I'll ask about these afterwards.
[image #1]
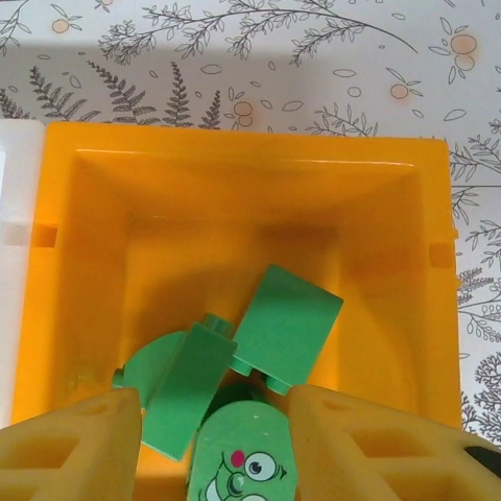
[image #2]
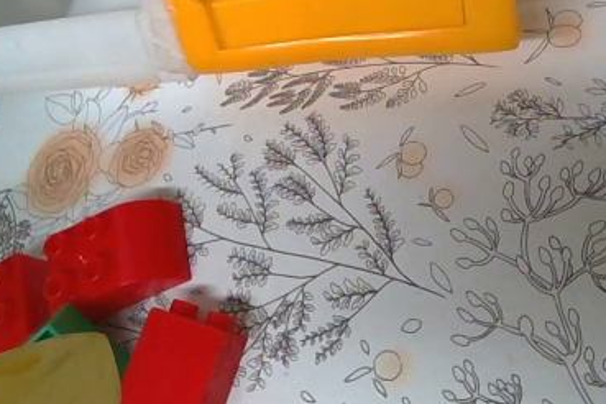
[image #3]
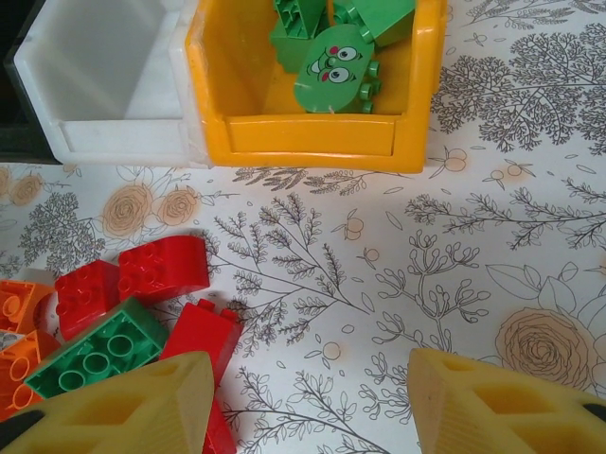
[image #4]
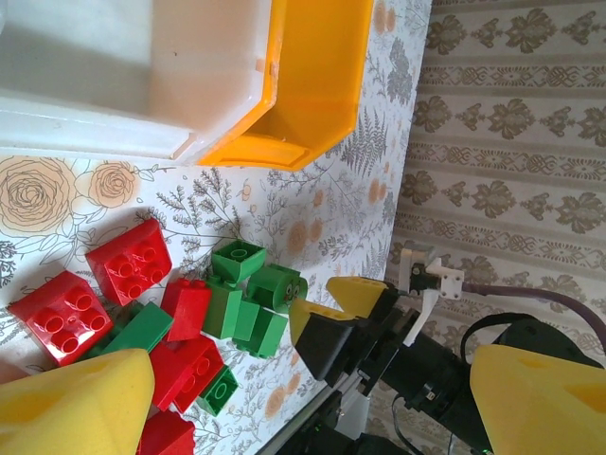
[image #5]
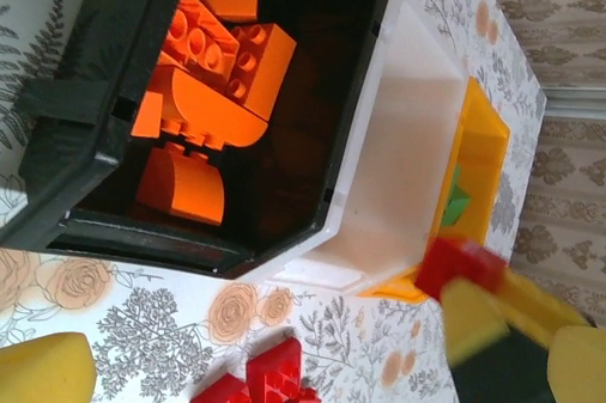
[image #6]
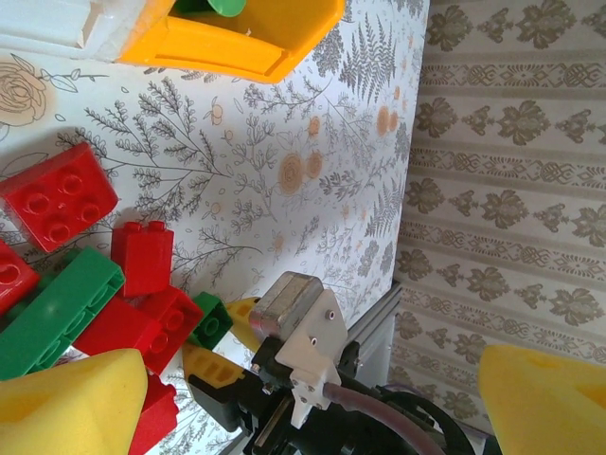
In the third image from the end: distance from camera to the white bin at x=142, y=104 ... 0.216 m
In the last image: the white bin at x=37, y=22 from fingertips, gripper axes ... left by 0.099 m, up by 0.081 m, forward by 0.082 m
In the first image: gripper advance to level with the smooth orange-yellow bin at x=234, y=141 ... 0.051 m
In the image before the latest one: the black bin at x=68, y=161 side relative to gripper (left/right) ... left
